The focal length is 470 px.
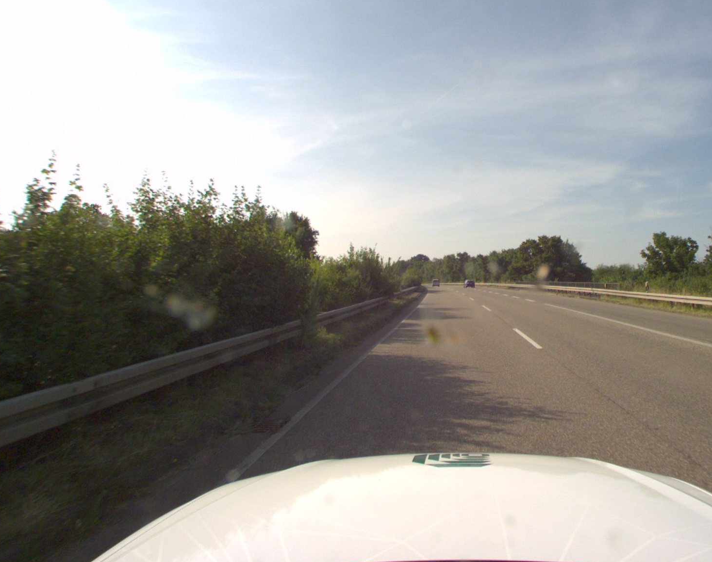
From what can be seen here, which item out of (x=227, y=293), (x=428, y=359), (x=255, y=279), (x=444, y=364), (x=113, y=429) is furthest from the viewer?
(x=428, y=359)

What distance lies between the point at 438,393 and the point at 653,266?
106 feet

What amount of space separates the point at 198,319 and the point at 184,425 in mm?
1241

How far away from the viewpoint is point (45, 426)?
389cm

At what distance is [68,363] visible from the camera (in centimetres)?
404

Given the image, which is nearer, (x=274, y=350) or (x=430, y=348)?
(x=274, y=350)

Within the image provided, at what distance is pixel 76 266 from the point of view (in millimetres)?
4642

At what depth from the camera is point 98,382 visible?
14.1 ft

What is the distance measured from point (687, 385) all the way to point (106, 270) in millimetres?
6905

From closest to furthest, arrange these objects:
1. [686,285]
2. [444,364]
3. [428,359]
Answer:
[444,364] < [428,359] < [686,285]

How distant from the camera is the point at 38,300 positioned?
3.95 meters

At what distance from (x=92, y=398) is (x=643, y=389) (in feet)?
20.2

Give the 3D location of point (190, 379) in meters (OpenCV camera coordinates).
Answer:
(-1.94, 1.20, 6.32)

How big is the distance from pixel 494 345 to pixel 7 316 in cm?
873

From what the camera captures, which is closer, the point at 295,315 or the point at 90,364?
the point at 90,364

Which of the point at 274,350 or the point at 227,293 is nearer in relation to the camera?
the point at 227,293

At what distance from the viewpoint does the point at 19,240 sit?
14.0ft

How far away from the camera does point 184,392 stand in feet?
19.4

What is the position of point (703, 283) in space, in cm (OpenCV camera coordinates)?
(2071, 19, 2471)

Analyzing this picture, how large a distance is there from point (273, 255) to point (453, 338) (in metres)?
5.85

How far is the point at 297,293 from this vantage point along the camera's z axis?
26.1 feet

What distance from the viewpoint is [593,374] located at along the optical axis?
6.87 m

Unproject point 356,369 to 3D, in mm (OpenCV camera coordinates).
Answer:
(101, 1503, 8274)
